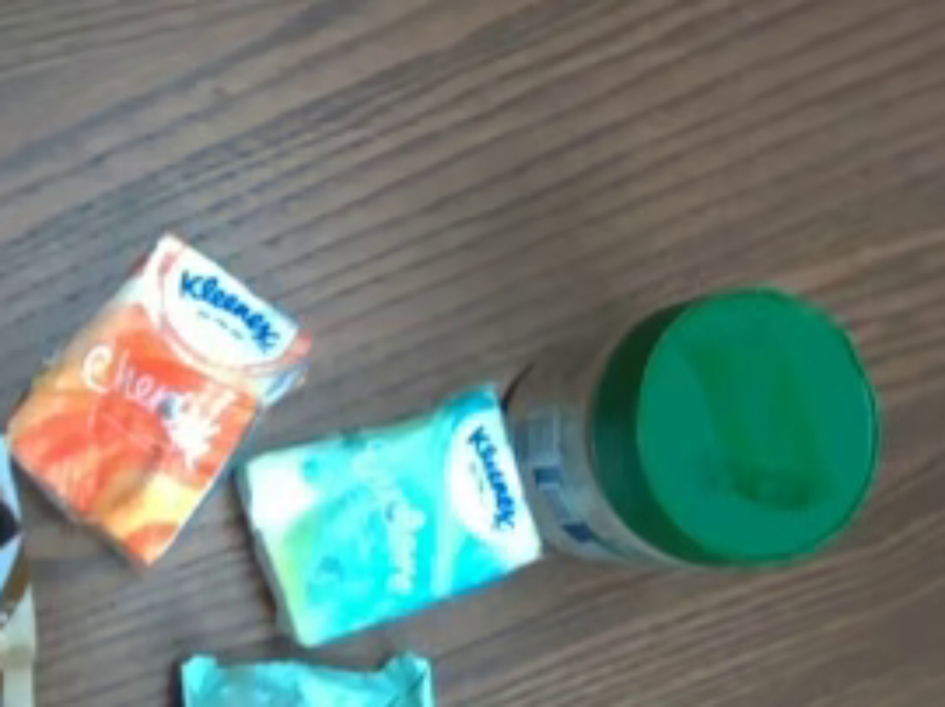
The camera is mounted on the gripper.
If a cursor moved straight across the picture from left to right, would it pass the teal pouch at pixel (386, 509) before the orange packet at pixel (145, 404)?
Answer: No
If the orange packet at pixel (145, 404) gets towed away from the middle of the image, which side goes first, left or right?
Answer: Left
